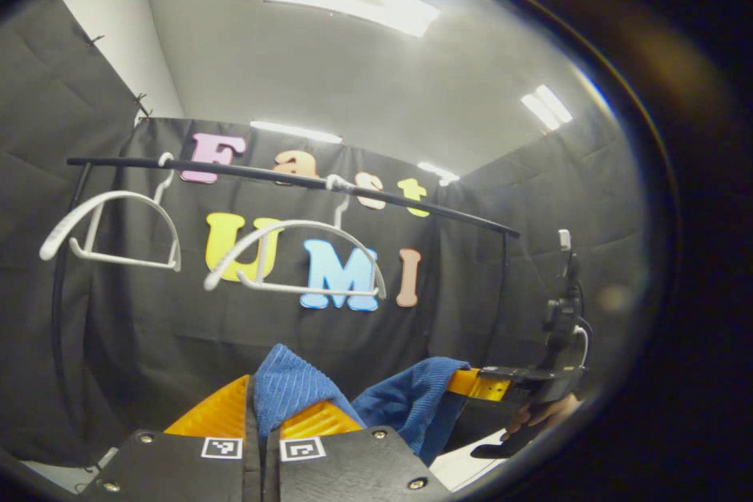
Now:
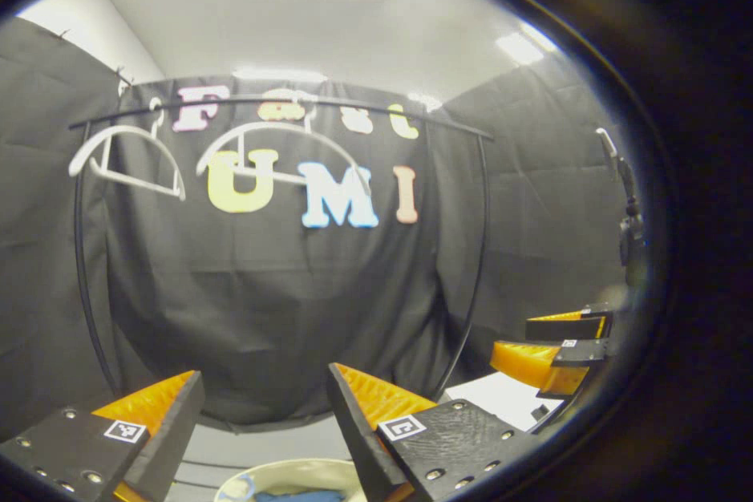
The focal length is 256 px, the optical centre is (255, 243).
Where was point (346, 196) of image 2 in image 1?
[348, 278]
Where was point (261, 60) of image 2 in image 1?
[284, 115]
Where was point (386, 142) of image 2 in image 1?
[396, 220]
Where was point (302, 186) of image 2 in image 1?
[306, 262]
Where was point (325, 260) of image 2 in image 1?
[318, 340]
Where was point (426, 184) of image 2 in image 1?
[429, 267]
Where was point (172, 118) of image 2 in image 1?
[181, 171]
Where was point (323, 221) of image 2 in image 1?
[322, 303]
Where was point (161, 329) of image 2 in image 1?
[132, 384]
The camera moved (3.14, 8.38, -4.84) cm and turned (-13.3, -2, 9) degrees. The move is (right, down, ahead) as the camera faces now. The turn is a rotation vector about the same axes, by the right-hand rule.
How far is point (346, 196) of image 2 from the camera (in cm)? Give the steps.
In image 1: (348, 278)
Lens distortion: too large to triangulate
Estimated depth: about 105.8 cm
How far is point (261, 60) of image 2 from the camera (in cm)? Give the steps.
In image 1: (284, 115)
Lens distortion: too large to triangulate
Estimated depth: about 222.0 cm
